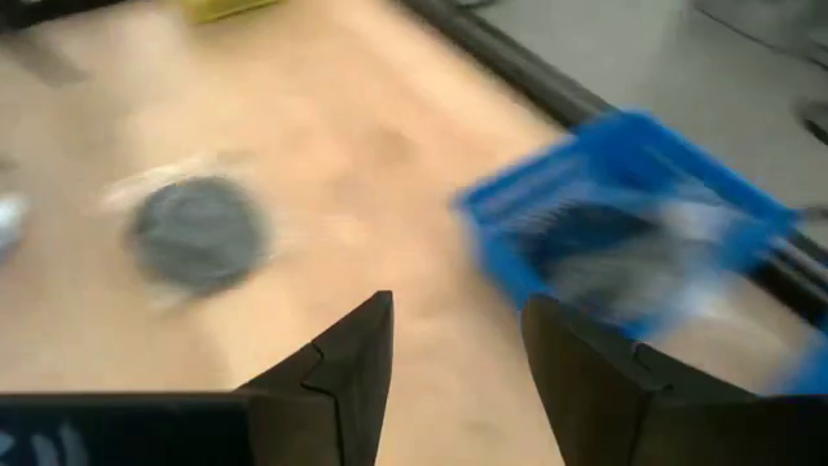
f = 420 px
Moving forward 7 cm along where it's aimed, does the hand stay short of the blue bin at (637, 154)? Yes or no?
yes
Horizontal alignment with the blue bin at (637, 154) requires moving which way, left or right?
Easy: right.
